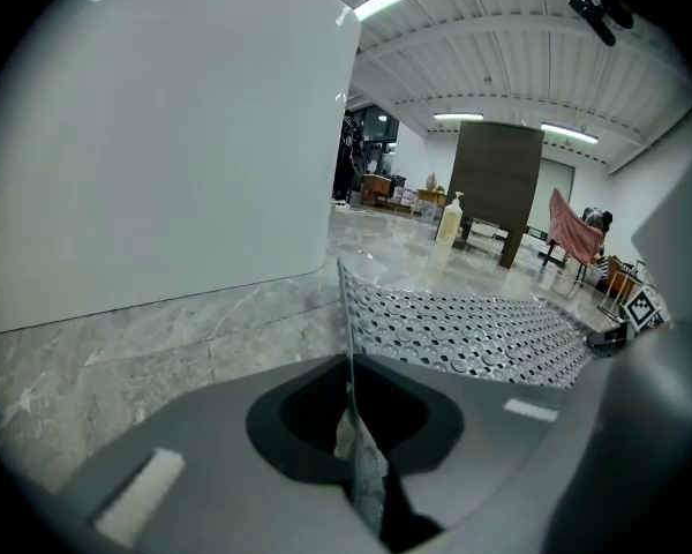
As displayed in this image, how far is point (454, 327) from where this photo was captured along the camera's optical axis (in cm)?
24.4

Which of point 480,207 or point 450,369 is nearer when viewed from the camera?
point 450,369

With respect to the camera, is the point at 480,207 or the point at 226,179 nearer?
the point at 226,179

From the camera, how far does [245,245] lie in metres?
0.25

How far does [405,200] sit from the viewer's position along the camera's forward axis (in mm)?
5087

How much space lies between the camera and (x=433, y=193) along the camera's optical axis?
6.760 feet

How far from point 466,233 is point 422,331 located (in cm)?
168.8

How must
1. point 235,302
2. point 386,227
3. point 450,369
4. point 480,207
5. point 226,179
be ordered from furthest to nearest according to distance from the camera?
1. point 386,227
2. point 480,207
3. point 235,302
4. point 226,179
5. point 450,369

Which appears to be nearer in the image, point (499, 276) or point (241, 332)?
point (241, 332)

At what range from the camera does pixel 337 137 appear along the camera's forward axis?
0.873 ft

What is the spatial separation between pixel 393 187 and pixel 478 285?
19.383ft

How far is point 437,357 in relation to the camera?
0.618ft

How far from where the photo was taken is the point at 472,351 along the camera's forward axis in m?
0.20

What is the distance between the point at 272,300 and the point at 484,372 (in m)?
0.31

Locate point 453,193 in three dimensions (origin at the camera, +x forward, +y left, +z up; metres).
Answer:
(0.832, -0.611, 0.473)

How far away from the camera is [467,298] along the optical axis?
1.101 feet

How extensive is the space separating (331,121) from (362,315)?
0.33 metres

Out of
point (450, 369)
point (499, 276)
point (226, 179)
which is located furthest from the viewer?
point (499, 276)

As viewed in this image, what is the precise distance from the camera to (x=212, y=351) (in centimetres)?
15.5

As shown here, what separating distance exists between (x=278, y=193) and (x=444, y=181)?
6.24 meters

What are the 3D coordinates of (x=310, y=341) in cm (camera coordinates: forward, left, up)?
(19.6, 4.1, -7.5)

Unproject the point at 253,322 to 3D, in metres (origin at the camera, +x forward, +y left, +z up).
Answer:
(0.206, 0.119, -0.059)

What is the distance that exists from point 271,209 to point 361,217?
1.21 m
